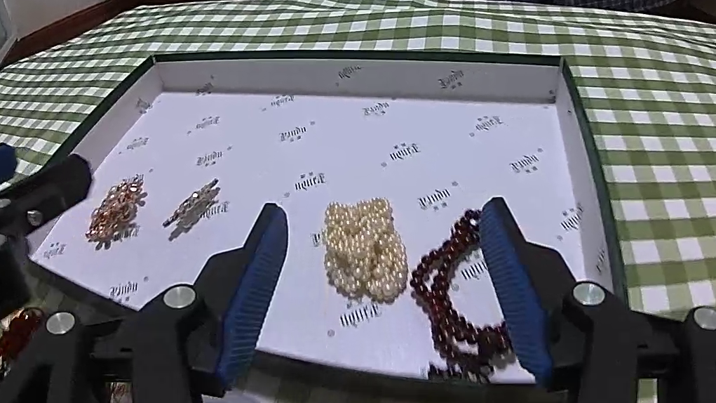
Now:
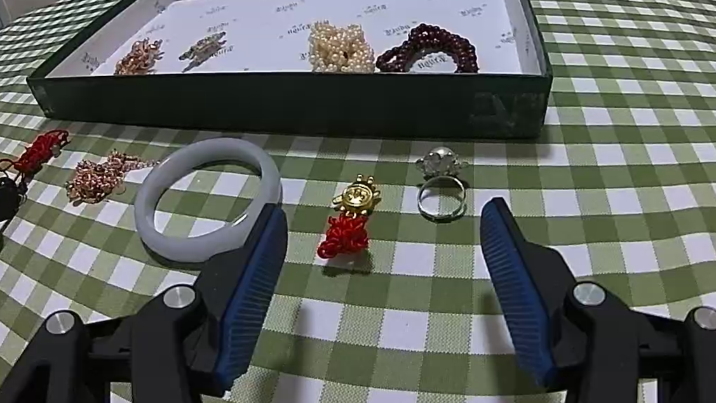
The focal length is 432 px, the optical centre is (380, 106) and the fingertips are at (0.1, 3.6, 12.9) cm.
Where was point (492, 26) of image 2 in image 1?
[551, 195]
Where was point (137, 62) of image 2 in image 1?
[115, 216]
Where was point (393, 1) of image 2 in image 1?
[426, 137]
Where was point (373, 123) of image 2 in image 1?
[409, 387]
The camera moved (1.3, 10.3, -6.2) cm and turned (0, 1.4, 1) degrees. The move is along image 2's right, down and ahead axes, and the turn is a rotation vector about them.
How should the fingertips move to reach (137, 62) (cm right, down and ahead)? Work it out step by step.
Match in image 1: (115, 216)
Lens distortion: too large to triangulate
Depth ≈ 28.4 cm
Right of the camera ≈ -18.1 cm
Down from the camera ≈ -3.3 cm
From the fingertips = (right, down, depth) - fingertips = (-18.1, -3.3, 28.4) - (0.1, 3.6, 12.9) = (-18.2, -6.9, 15.5) cm
Is that point where the fingertips would close? no
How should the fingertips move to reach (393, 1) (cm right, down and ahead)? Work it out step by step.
Match in image 1: (426, 137)
Lens distortion: small
With the camera's turn undone = (426, 137) rotated by (0, -1.4, -1) degrees = (416, 136)
Disparity in y = 136 - 1 = 135 px
Pixels from centre = 136 - 106 = 30 px
Depth = (focal length * move down - pixels from centre * move ahead) / disparity = (432 * 10.3 - 30 * (-6.2)) / 135 = (4449.6 - (-186)) / 135 = 4635.6 / 135 = 34.3 cm
Right of the camera ≈ 1.0 cm
Down from the camera ≈ -8.6 cm
From the fingertips = (right, down, depth) - fingertips = (1.0, -8.6, 34.3) - (0.1, 3.6, 12.9) = (0.9, -12.2, 21.4) cm
Is that point where the fingertips would close? no
